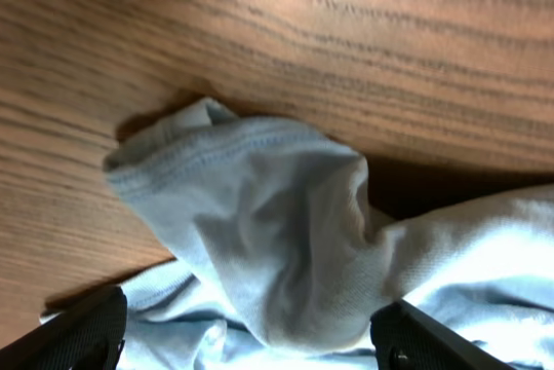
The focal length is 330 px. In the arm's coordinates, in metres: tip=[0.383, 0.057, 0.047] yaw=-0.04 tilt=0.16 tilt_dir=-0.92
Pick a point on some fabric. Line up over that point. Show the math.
Fabric: pixel (242, 186)
Where the gripper would land: (239, 221)
Error right in the image ≈ 0.001 m
Error up in the image ≈ 0.013 m
Image right, in the arm's axes = (cos(yaw), sin(yaw)) = (cos(-0.04), sin(-0.04)) = (0.999, -0.040)
Image up, in the arm's axes = (-sin(yaw), cos(yaw)) = (0.040, 0.999)
Move = error right · image right + error up · image up = 0.001 · (0.999, -0.040) + 0.013 · (0.040, 0.999) = (0.002, 0.013) m
New position = tip + move = (0.383, 0.057) + (0.002, 0.013) = (0.385, 0.070) m
Length of the move = √(0.002² + 0.013²) = 0.013 m
Lined up before moving (within 0.02 m)? 0.013 < 0.02, so yes
